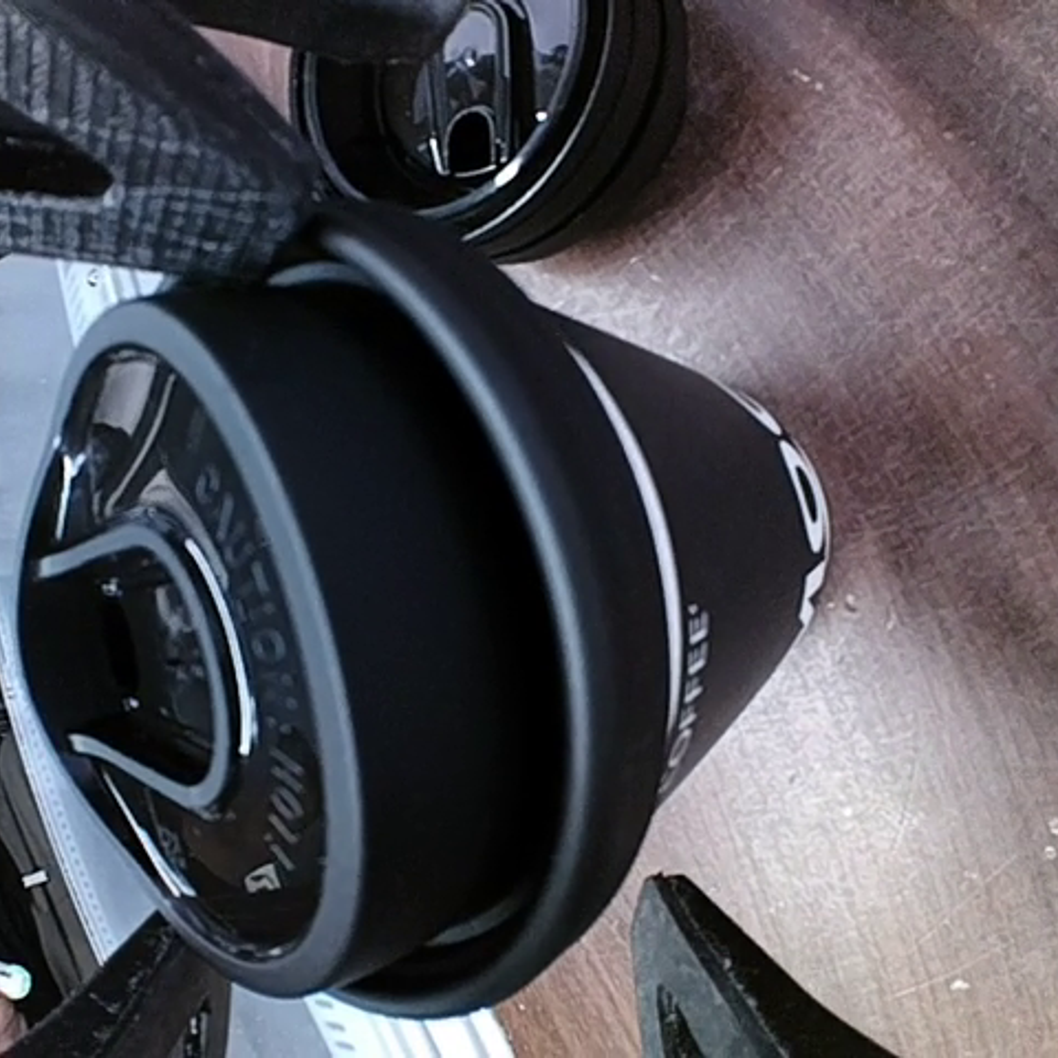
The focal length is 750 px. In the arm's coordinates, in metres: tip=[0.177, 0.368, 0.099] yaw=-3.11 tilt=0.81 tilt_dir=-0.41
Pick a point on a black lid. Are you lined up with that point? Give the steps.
Black lid: pixel (400, 137)
Where the gripper would land if it went straight down: (710, 732)
Gap right in the image ≈ -0.061 m
Gap up in the image ≈ 0.139 m
Image right, in the arm's axes = (cos(yaw), sin(yaw)) = (cos(-3.11), sin(-3.11)) = (-1.000, -0.032)
Image up, in the arm's axes = (-sin(yaw), cos(yaw)) = (0.032, -1.000)
Move = gap right × image right + gap up × image up = -0.061 × (-1.000, -0.032) + 0.139 × (0.032, -1.000) = (0.065, -0.137) m
Goal = tip + move = (0.177, 0.368) + (0.065, -0.137) = (0.242, 0.231) m
Length of the move = √(0.065² + (-0.137)²) = 0.152 m
Lined up (within 0.02 m)? 0.152 ≥ 0.02, so no
